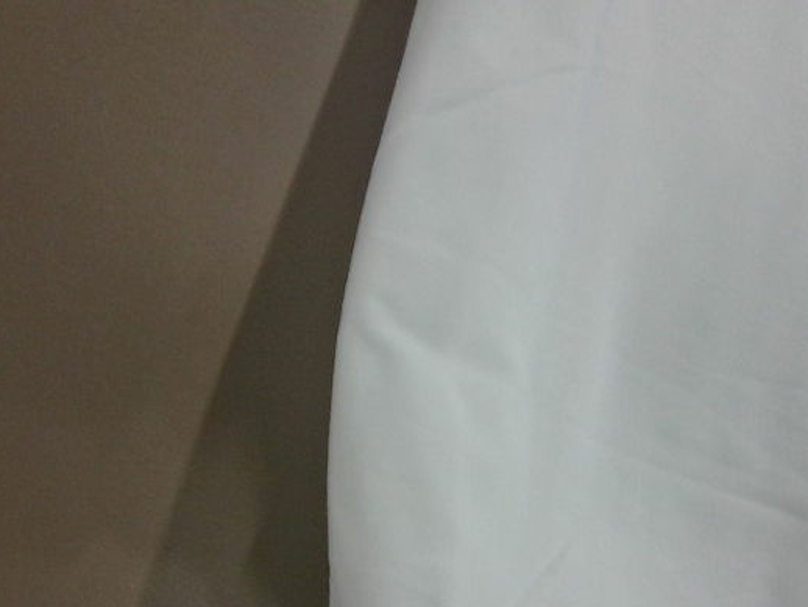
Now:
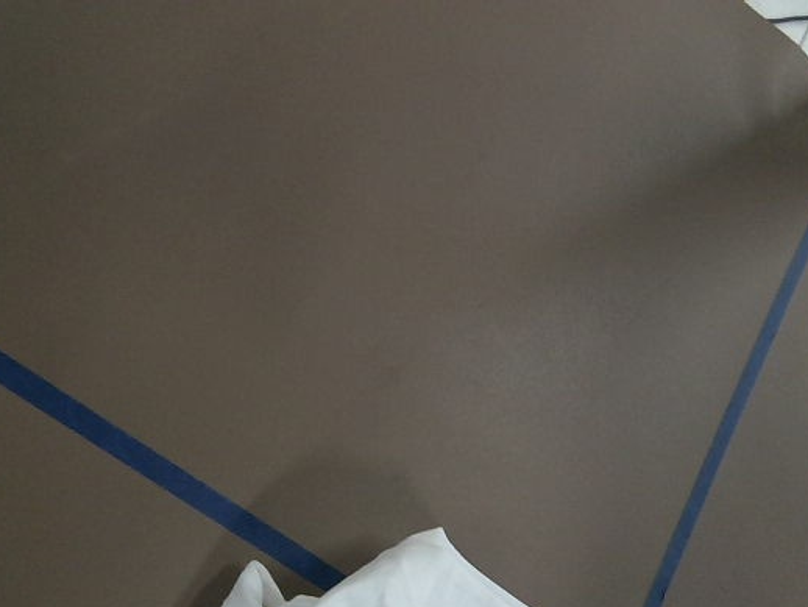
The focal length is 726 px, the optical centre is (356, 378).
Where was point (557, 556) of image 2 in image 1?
out of view
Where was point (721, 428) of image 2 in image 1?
out of view
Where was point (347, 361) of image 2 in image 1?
out of view
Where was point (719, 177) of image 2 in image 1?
out of view
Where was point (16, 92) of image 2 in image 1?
out of view
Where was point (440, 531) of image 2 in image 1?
out of view
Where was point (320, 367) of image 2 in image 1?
out of view
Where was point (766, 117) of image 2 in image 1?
out of view
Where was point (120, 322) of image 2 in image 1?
out of view
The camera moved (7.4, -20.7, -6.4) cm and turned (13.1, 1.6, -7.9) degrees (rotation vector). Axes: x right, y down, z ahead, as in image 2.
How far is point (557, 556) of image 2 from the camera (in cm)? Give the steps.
Match in image 1: out of view, so can't triangulate
Estimated depth ≈ 33.9 cm
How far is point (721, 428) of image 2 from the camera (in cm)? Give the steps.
Match in image 1: out of view, so can't triangulate
Estimated depth ≈ 38.1 cm
